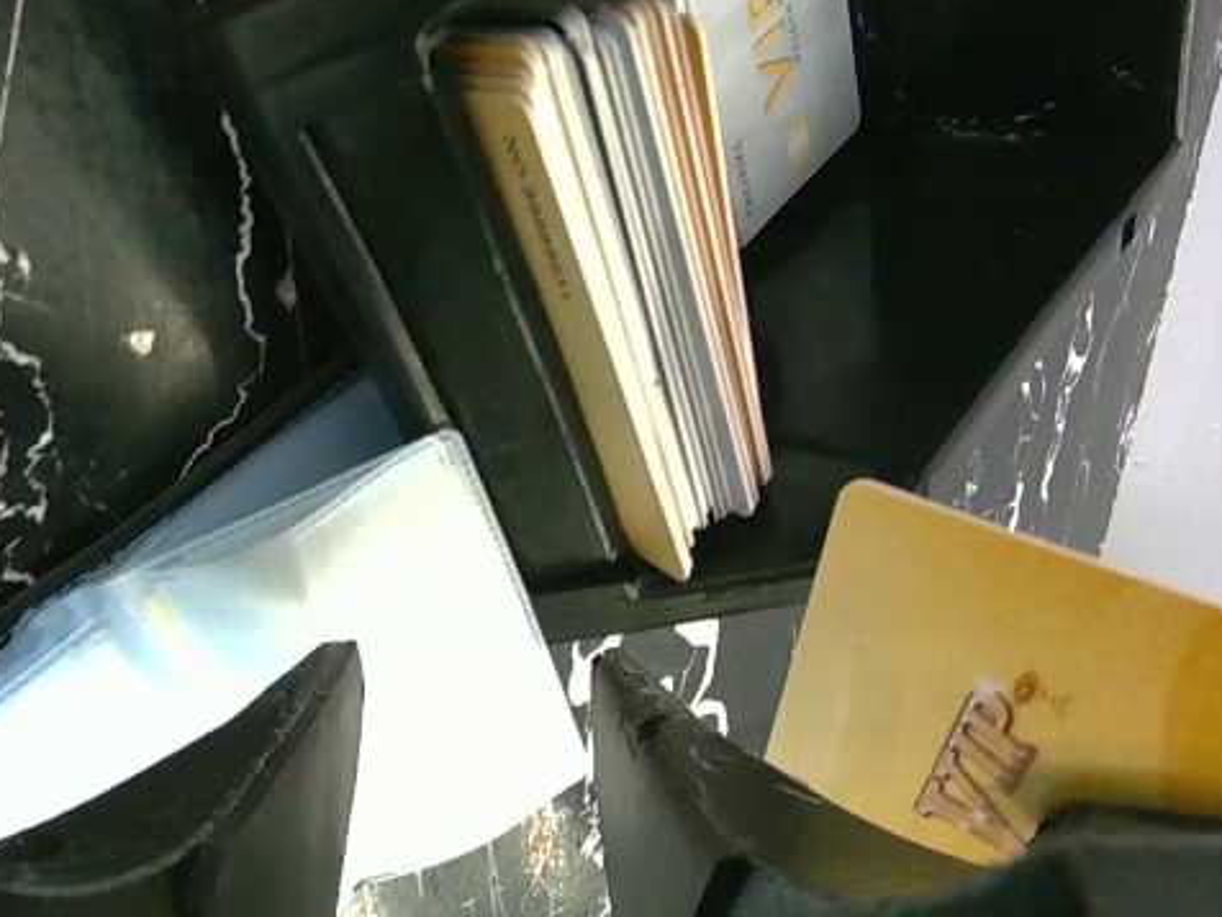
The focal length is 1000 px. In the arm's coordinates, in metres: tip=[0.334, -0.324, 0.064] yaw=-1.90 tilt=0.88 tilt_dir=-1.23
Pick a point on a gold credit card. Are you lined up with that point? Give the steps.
Gold credit card: at (984, 681)
Going straight down, the gripper lands at: (388, 622)
Error right in the image ≈ 0.026 m
Error up in the image ≈ 0.013 m (measured in the arm's xy plane; from this camera angle, the point appears below the landing spot)
Image right, in the arm's axes = (cos(yaw), sin(yaw)) = (cos(-1.90), sin(-1.90)) = (-0.323, -0.946)
Image up, in the arm's axes = (-sin(yaw), cos(yaw)) = (0.946, -0.323)
Move = error right · image right + error up · image up = 0.026 · (-0.323, -0.946) + 0.013 · (0.946, -0.323) = (0.004, -0.029) m
Goal = tip + move = (0.334, -0.324) + (0.004, -0.029) = (0.338, -0.353) m
Distance to move = √(0.004² + (-0.029)²) = 0.029 m
Lined up (within 0.02 m)? 0.029 ≥ 0.02, so no
